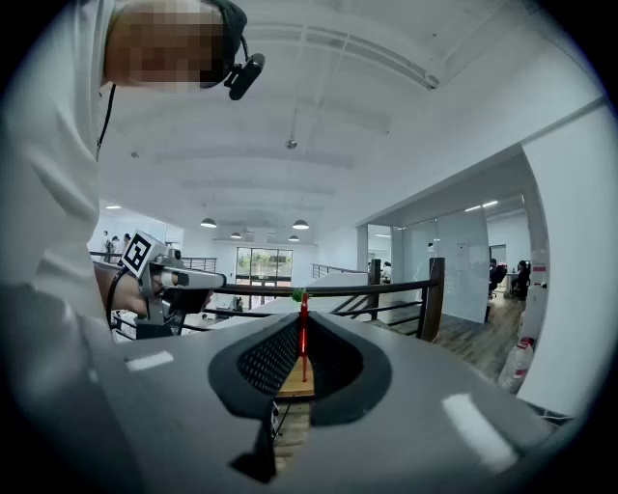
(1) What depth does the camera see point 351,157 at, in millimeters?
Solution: about 3201 mm
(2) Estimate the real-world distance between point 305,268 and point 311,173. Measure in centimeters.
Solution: about 391.6 cm
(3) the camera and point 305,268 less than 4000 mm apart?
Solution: no
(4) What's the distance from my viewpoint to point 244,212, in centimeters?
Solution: about 570.2 cm
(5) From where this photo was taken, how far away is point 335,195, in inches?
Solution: about 193.3 in
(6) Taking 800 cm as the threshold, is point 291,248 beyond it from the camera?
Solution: no
